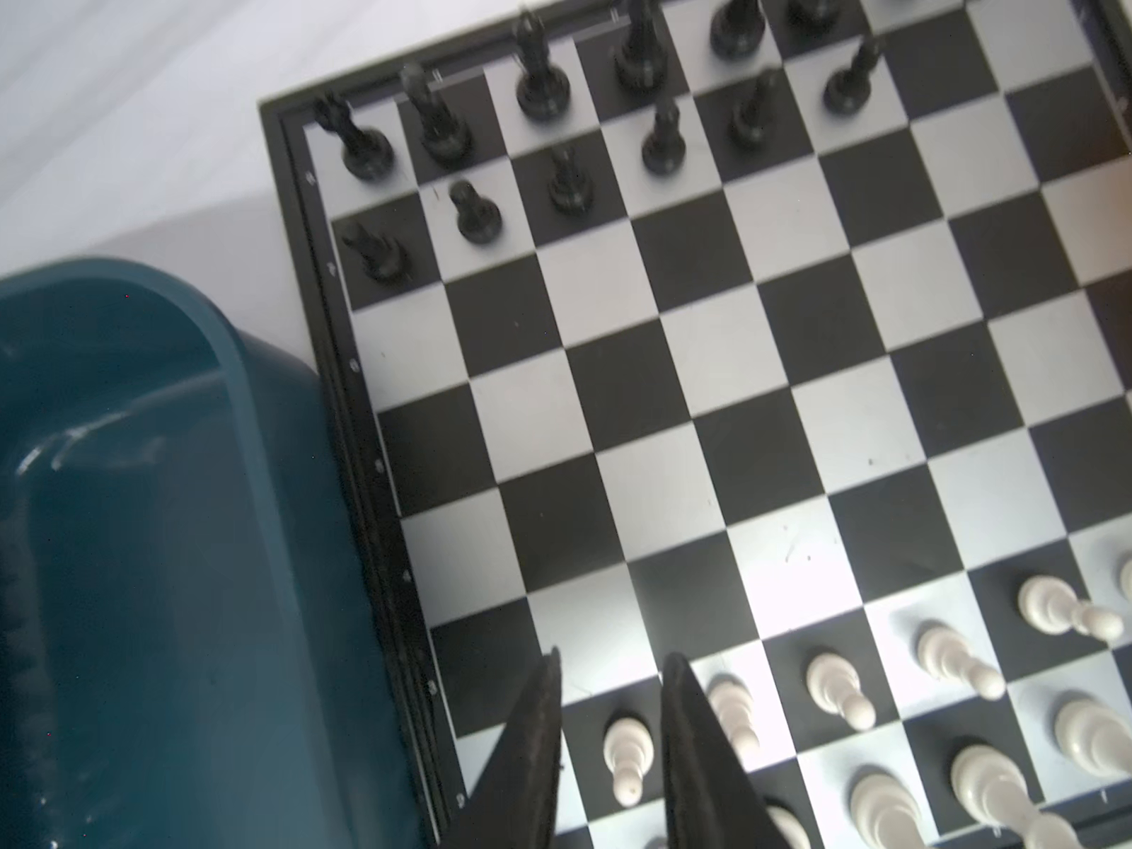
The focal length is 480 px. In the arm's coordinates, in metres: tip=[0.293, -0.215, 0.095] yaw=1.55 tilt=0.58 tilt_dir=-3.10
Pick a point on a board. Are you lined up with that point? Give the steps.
Board: at (875, 369)
Going straight down, the gripper lands at: (615, 598)
Error right in the picture ≈ 0.091 m
Error up in the picture ≈ 0.072 m
Picture right, in the arm's axes = (cos(yaw), sin(yaw)) = (cos(1.55), sin(1.55)) = (0.021, 1.000)
Picture up, in the arm's axes = (-sin(yaw), cos(yaw)) = (-1.000, 0.021)
Move = error right × picture right + error up × picture up = 0.091 × (0.021, 1.000) + 0.072 × (-1.000, 0.021) = (-0.070, 0.093) m
Target = tip + move = (0.293, -0.215) + (-0.070, 0.093) = (0.223, -0.122) m
Distance to move = √((-0.070)² + 0.093²) = 0.116 m
Lined up (within 0.02 m)? 0.116 ≥ 0.02, so no
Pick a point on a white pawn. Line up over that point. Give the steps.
White pawn: at (1054, 611)
Going straight down, the gripper lands at: (615, 598)
Error right in the picture ≈ 0.136 m
Error up in the picture ≈ -0.001 m
Picture right, in the arm's axes = (cos(yaw), sin(yaw)) = (cos(1.55), sin(1.55)) = (0.021, 1.000)
Picture up, in the arm's axes = (-sin(yaw), cos(yaw)) = (-1.000, 0.021)
Move = error right × picture right + error up × picture up = 0.136 × (0.021, 1.000) + (-0.001) × (-1.000, 0.021) = (0.004, 0.136) m
Target = tip + move = (0.293, -0.215) + (0.004, 0.136) = (0.297, -0.079) m
Distance to move = √(0.004² + 0.136²) = 0.136 m
Lined up before moving (within 0.02 m)? 0.136 ≥ 0.02, so no
